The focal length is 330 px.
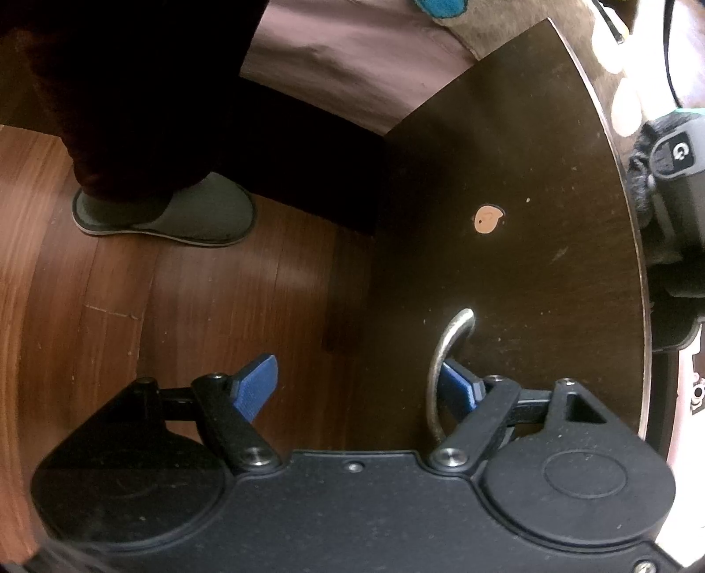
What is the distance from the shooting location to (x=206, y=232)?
1.288 ft

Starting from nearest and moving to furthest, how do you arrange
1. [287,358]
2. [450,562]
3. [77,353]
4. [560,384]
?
[450,562]
[560,384]
[77,353]
[287,358]

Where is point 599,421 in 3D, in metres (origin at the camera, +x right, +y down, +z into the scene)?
(0.066, 0.036, 0.065)

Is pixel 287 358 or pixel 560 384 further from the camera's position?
pixel 287 358

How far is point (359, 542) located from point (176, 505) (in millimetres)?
30

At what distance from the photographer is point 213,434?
0.216 ft

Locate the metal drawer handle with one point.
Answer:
(445,353)

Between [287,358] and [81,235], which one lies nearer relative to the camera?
[81,235]

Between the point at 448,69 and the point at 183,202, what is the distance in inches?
13.30

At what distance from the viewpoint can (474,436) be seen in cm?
6.5

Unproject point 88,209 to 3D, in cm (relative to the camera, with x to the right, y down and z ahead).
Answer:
(-34.0, -10.0, 30.6)

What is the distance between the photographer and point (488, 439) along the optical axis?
0.209 feet

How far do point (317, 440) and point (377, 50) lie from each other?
1.800 feet

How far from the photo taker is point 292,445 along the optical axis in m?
0.484

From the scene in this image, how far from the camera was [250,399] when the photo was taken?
0.100 metres

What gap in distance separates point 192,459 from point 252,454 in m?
0.012

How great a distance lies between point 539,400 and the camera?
0.275ft

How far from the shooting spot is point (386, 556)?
0.035 meters
